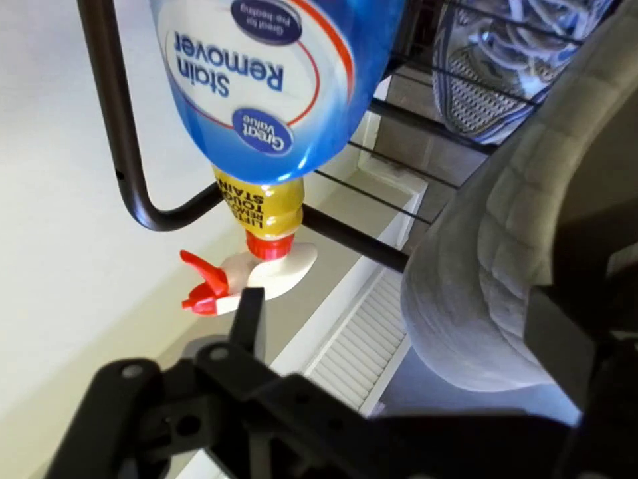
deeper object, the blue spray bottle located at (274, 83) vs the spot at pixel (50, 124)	The spot at pixel (50, 124).
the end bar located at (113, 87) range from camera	225 mm.
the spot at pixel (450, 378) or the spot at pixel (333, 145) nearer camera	The spot at pixel (333, 145).
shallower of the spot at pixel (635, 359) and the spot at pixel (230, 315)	The spot at pixel (635, 359).
